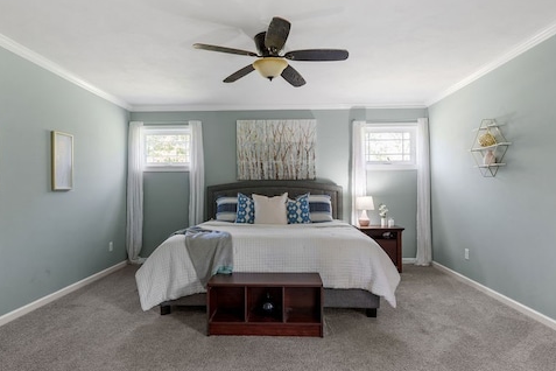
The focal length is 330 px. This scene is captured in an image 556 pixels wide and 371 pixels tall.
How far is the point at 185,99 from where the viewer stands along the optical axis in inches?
189

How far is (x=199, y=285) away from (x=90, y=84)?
9.51 ft

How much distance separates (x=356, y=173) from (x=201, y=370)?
361 centimetres

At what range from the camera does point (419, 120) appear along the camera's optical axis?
16.4 feet

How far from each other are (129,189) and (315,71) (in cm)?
326

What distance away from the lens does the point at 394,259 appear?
14.5 feet

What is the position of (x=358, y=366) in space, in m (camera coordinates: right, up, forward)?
(0.51, -1.16, 2.12)

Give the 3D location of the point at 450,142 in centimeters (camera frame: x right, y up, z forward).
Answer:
(224, 55, 435)

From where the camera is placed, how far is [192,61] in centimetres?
336

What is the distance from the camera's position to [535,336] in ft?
8.33

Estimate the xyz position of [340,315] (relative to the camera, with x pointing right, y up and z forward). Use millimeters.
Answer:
(560, -1161, 2954)

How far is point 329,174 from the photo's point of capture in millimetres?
5103

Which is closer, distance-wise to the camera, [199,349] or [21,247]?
[199,349]

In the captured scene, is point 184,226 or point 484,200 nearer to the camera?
point 484,200

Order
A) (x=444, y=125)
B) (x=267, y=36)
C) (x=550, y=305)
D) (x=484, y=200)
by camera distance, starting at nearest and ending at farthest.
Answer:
(x=267, y=36)
(x=550, y=305)
(x=484, y=200)
(x=444, y=125)

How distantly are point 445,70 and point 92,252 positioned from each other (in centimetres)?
471

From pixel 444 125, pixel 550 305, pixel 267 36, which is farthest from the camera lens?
pixel 444 125

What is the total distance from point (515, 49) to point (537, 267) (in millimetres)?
1976

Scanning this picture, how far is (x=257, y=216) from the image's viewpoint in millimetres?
4328

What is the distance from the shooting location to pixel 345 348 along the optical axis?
7.74 feet

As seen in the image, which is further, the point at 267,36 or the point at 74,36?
the point at 74,36

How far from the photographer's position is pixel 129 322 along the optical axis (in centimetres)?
281

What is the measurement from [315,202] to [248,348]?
2552 mm
